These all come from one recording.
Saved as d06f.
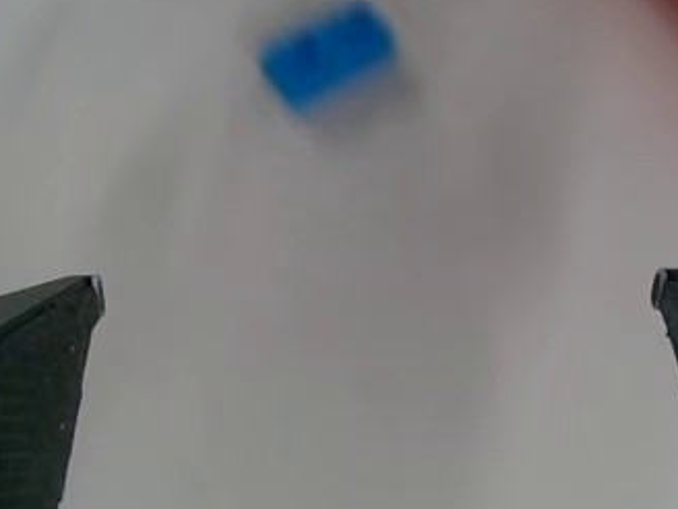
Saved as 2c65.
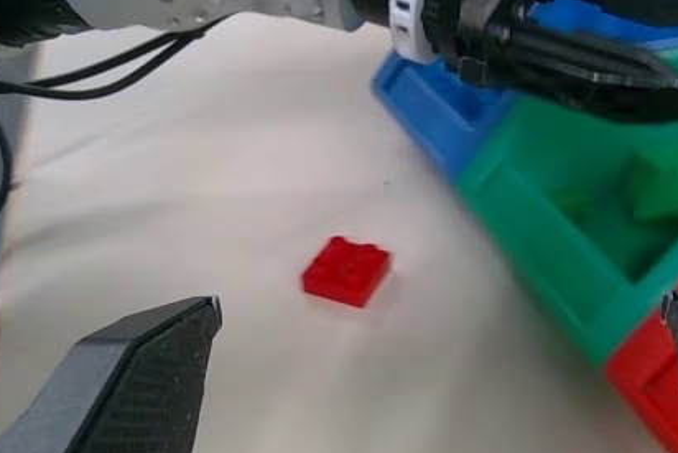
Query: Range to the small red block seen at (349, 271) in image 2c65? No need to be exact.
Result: Looks like 0.29 m.
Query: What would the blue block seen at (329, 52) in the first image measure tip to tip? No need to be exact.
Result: 0.03 m.
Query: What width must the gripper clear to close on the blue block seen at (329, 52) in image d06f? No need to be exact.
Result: Roughly 0.02 m.
